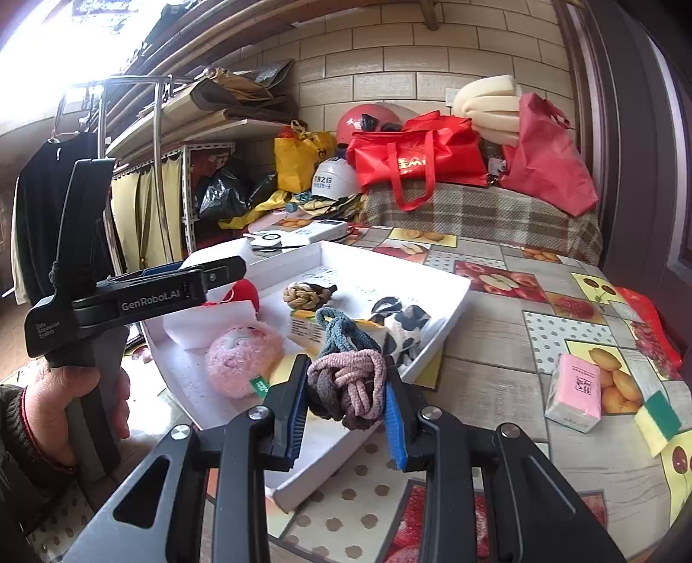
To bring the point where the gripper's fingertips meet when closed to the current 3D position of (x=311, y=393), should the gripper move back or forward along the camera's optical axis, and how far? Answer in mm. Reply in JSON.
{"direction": "back", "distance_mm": 25}

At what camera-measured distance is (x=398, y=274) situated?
0.346m

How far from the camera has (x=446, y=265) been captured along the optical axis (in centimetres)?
43.4

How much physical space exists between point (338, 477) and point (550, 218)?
732 millimetres

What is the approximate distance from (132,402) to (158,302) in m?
0.146

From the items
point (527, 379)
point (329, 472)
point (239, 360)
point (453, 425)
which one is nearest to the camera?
point (453, 425)

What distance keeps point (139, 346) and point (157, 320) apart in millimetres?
42

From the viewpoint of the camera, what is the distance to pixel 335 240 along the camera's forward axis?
20.93 inches

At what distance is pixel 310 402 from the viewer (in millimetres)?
104

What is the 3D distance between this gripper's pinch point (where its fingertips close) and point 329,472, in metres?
0.068

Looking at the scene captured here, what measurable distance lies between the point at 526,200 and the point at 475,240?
8.15 inches

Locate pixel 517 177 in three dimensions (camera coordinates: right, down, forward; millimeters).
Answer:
(484, -321, 570)

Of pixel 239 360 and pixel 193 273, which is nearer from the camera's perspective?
pixel 193 273

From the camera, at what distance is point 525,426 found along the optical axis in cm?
15.5

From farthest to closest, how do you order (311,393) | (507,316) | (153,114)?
(153,114), (507,316), (311,393)

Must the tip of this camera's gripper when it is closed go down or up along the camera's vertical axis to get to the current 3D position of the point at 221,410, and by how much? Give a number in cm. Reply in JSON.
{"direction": "down", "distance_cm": 5.4}

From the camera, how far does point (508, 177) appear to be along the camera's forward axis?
622 mm

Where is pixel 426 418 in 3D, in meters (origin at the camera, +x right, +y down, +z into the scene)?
(0.026, 0.038, 0.073)

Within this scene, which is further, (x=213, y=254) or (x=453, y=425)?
(x=213, y=254)

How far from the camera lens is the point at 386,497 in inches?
4.88

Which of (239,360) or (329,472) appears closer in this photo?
(329,472)

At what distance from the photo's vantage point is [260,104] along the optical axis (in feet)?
2.785

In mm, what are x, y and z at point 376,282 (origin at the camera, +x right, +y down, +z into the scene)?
(47, -16, 370)

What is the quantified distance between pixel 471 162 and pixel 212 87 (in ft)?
2.740

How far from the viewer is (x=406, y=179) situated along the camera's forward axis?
677 millimetres

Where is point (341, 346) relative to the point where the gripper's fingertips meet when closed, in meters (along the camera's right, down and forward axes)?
(-0.001, -0.012, -0.006)

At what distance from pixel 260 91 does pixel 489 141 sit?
896 mm
